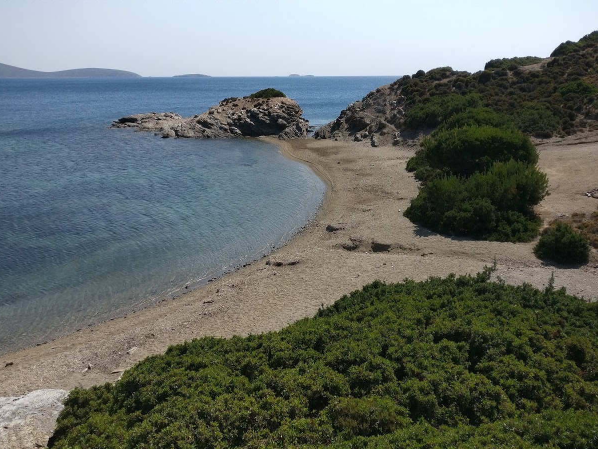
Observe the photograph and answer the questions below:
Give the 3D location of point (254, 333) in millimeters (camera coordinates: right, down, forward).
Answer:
(-1316, 3203, 14610)

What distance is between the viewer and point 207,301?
17.6 metres

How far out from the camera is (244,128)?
62.1 m

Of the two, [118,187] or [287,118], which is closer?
[118,187]

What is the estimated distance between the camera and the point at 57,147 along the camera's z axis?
172ft

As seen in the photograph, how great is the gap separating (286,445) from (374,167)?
32.9 m

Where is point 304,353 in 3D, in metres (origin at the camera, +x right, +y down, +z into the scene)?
(0.12, 2.59, 9.99)

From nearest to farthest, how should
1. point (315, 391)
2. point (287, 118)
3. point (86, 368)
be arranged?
1. point (315, 391)
2. point (86, 368)
3. point (287, 118)

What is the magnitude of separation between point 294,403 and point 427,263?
1196 cm

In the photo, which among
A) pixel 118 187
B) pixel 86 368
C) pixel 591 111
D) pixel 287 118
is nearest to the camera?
pixel 86 368

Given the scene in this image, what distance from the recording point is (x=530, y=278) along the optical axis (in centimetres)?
1643

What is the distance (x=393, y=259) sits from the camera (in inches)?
774

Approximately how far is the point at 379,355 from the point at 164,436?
4.26m

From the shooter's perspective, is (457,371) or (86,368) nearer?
(457,371)

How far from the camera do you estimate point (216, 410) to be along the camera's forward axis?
8039 mm

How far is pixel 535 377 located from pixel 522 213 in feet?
51.5

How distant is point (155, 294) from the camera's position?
19.1 meters

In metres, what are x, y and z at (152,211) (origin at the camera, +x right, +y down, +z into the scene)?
(-8.54, -0.77, 29.09)

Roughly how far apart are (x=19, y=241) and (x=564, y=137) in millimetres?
38644

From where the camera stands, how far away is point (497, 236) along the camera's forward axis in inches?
834

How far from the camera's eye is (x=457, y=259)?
63.5 ft

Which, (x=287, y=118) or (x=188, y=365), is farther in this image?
(x=287, y=118)

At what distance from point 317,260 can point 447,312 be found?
938cm
